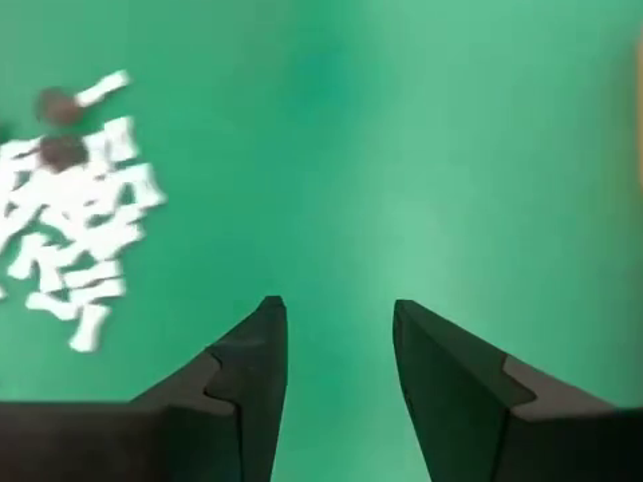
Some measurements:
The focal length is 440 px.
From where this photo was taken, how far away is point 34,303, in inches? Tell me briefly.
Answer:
The z-distance from the camera to point 34,303 is 9.1 in.
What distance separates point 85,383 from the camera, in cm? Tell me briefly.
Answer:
The distance from the camera to point 85,383 is 22.5 cm.
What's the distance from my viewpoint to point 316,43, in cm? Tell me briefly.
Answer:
From the viewpoint of this photo, point 316,43 is 26.0 cm away.
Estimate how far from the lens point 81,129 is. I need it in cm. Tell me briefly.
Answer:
From the lens, point 81,129 is about 24.9 cm away.
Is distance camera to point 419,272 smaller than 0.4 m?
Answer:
yes
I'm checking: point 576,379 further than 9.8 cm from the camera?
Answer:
yes
